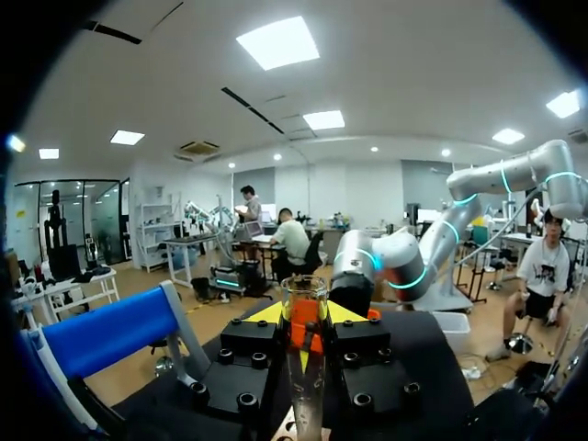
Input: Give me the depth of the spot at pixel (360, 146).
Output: 3.98 meters
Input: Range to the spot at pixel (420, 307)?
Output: 1.74 meters
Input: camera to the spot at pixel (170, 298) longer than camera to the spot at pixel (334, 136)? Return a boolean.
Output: false
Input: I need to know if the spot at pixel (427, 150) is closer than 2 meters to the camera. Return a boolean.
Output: false
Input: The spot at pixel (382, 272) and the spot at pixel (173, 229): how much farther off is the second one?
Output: 3.74 meters
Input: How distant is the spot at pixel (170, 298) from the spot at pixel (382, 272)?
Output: 0.43 meters
